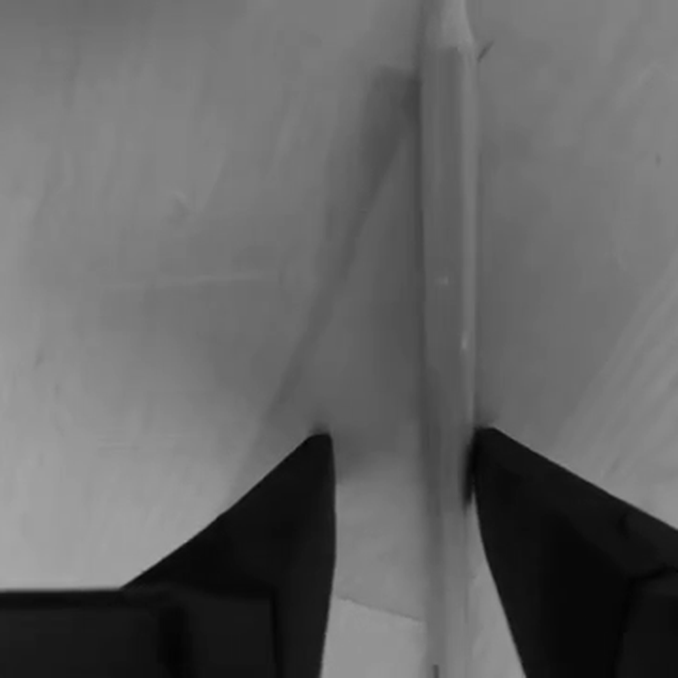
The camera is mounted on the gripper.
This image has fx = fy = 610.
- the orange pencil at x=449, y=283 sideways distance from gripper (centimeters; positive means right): 0.3
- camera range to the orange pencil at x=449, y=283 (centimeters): 7.7
